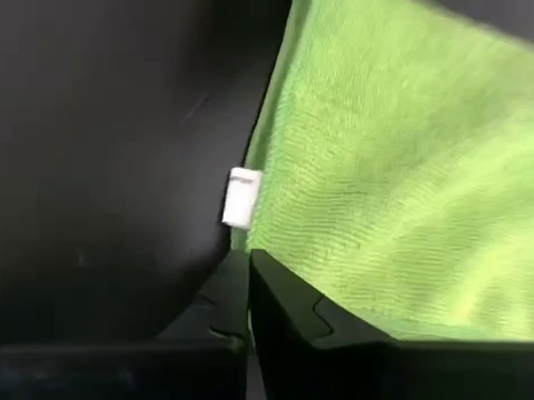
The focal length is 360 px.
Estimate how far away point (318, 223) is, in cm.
12.9
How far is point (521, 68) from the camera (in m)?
0.157
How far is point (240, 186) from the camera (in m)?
0.129
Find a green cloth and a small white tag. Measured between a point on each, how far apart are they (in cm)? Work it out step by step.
Green cloth: pixel (411, 145), depth: about 14.3 cm
Small white tag: pixel (245, 178), depth: about 12.9 cm
Offset in the image plane: about 6.9 cm
Depth offset = 14.3 - 12.9 = 1.4 cm
Straight-line distance = sqrt(offset in the image plane^2 + depth offset^2) = sqrt(6.9^2 + 1.4^2) = 7.0 cm
